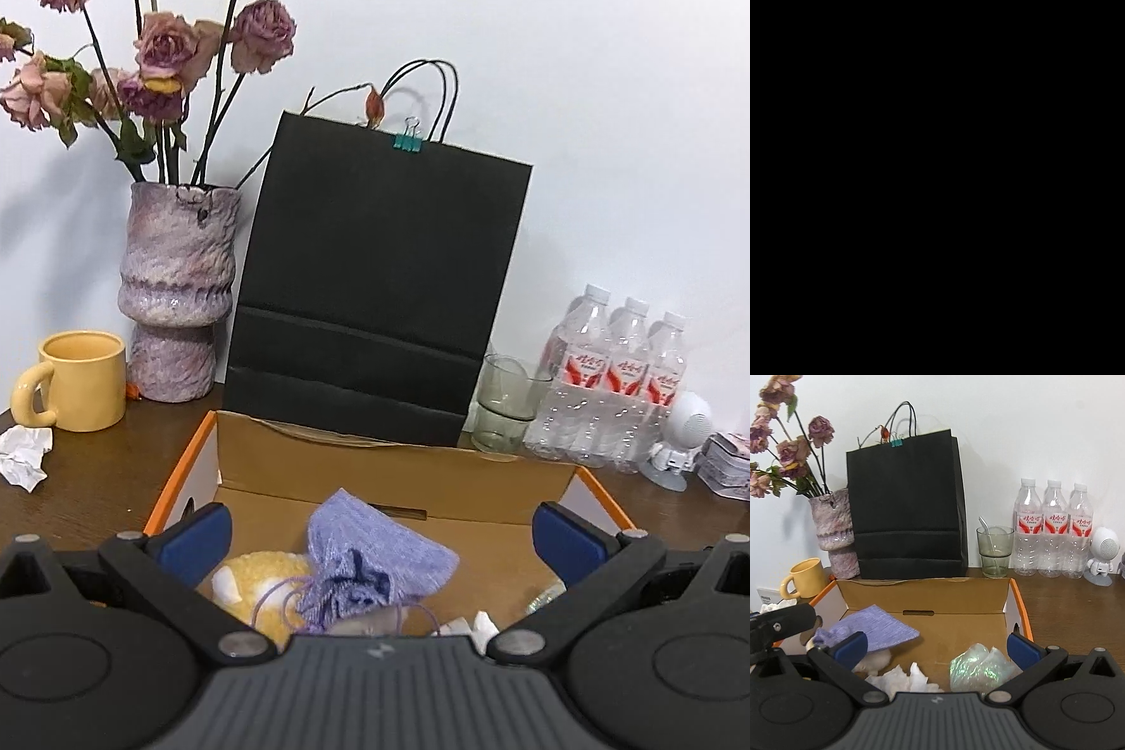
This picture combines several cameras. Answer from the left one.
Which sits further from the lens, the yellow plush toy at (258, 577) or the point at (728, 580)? The yellow plush toy at (258, 577).
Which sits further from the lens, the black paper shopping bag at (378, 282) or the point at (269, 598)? The black paper shopping bag at (378, 282).
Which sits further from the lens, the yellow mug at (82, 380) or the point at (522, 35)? The point at (522, 35).
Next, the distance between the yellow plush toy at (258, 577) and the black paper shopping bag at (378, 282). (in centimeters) 30.4 cm.
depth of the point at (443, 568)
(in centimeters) 27.8 cm.
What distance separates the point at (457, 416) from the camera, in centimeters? 48.4 cm.
